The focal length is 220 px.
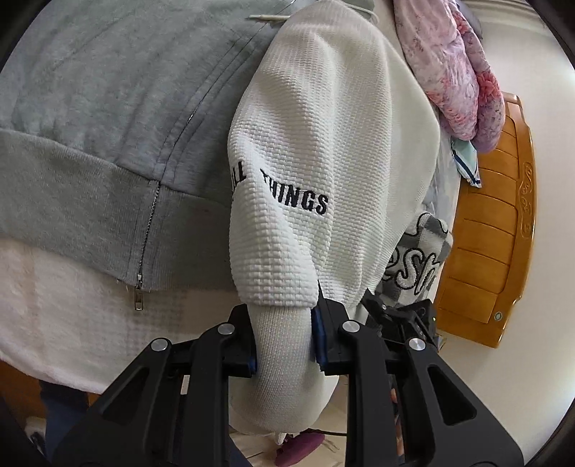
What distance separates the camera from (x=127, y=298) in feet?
0.432

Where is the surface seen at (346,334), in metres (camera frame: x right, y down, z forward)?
(0.023, 0.039, 0.075)

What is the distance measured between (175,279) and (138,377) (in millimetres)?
113

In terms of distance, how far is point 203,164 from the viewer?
0.148 meters

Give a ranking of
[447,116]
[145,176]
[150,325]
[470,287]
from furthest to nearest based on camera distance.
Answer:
[470,287]
[447,116]
[150,325]
[145,176]

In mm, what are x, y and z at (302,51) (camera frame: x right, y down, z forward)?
(9, -103, 95)

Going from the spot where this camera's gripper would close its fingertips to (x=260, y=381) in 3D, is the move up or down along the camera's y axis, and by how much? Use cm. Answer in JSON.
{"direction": "down", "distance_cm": 2.9}

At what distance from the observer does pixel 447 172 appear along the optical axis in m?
0.776

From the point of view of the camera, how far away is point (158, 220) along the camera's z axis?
13.7 centimetres

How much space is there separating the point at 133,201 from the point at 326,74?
145mm

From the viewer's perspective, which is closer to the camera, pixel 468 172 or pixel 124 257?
pixel 124 257

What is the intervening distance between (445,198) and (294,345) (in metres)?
1.042

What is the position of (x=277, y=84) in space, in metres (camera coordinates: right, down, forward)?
(-0.004, -0.073, 0.092)

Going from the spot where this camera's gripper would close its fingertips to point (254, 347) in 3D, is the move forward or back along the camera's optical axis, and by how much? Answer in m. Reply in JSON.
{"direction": "back", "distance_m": 0.055}

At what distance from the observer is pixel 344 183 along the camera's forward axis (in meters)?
0.115

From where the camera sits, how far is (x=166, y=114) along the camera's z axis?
4.75 inches

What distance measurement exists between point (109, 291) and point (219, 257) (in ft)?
0.314

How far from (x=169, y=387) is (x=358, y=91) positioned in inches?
6.96

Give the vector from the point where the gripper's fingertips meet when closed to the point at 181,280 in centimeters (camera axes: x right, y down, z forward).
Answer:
(-8.3, 0.4, 2.6)

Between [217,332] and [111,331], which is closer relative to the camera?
[217,332]

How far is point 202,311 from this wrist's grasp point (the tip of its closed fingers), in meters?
0.096

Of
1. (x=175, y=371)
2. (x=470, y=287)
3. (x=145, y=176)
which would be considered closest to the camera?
(x=175, y=371)

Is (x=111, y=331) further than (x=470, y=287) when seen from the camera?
No

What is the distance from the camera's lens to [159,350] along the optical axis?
6.1 centimetres

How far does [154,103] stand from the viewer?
4.42 inches

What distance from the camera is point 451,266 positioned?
3.215 ft

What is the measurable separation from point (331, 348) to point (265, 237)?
0.048 meters
